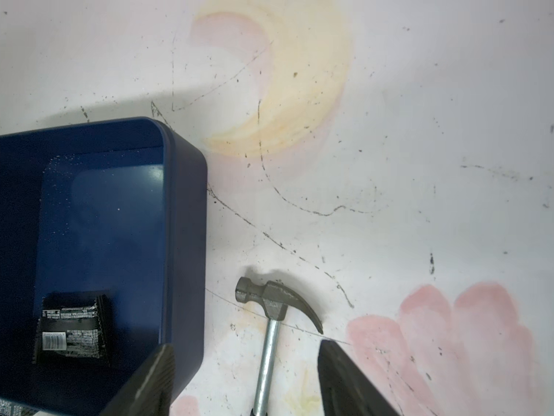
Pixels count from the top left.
Would the hammer at (272, 295) have to move left to line up with the gripper? Reply YES or NO.
=> YES
The hammer at (272, 295) doesn't move. Which way, right or left, does the black packet at (72, 339) need to travel in the image to reach it?
=> Right
